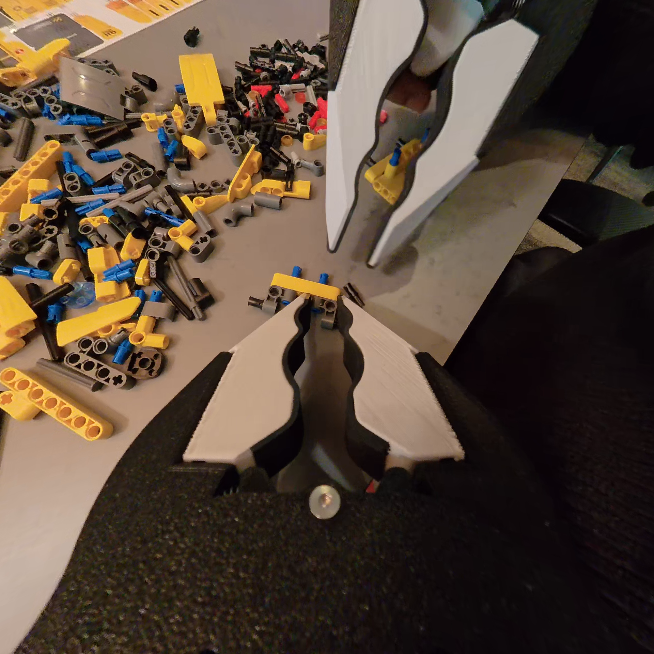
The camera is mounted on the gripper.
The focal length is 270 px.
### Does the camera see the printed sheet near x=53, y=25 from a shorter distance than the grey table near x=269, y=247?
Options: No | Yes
No

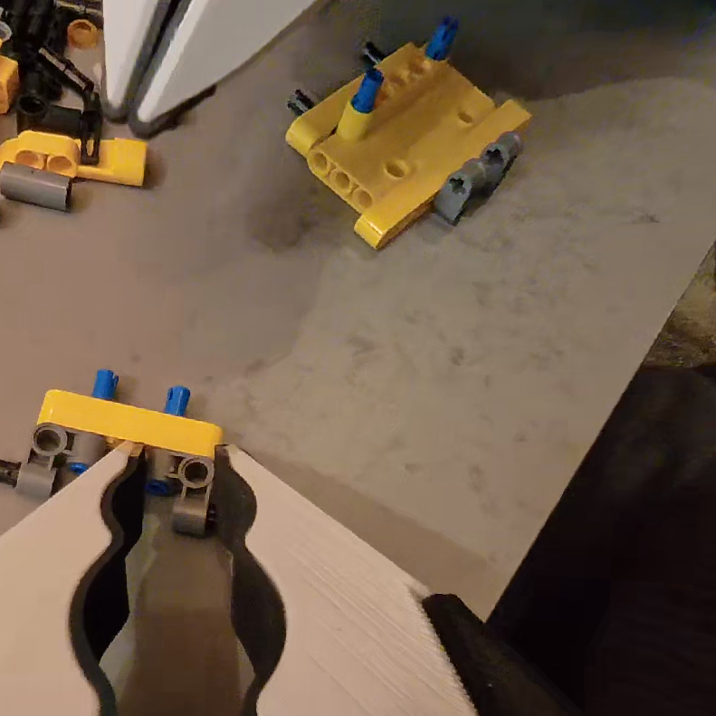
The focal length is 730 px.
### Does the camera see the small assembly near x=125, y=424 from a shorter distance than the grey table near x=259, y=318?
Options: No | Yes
Yes

